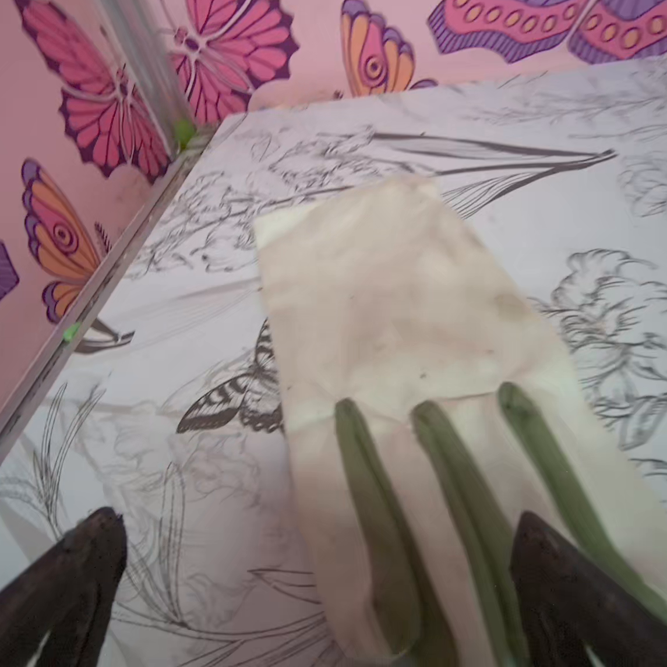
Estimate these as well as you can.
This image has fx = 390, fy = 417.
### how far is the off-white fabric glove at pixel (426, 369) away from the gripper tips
Looks like 3.7 inches.

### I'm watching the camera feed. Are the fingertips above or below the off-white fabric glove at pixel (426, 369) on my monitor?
In the picture, the fingertips are below the off-white fabric glove at pixel (426, 369).

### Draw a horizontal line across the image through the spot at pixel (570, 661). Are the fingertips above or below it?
The fingertips appear above the spot at pixel (570, 661) in the image.

